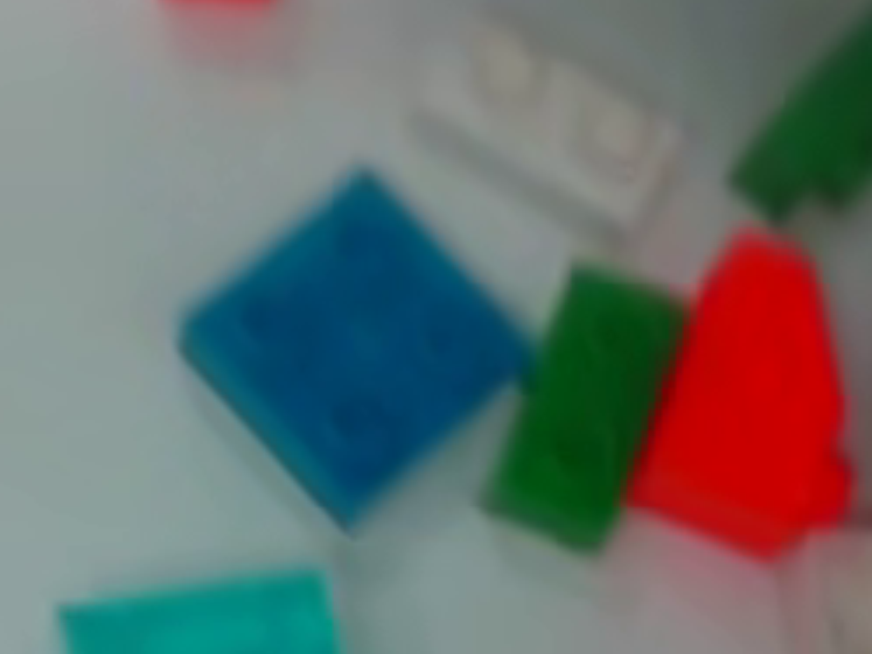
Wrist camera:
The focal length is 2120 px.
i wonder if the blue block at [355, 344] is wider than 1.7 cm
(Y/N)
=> Y
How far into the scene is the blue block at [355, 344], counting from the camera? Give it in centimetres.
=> 23.8 cm, roughly.
